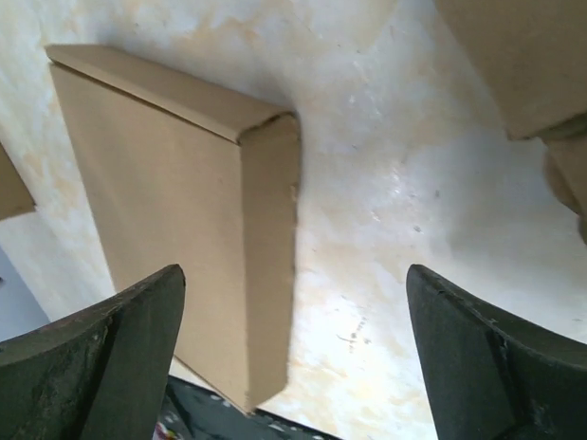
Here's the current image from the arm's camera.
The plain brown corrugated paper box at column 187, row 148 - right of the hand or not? Nope
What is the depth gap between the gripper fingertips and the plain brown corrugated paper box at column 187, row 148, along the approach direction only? The plain brown corrugated paper box at column 187, row 148: 5.1 cm.
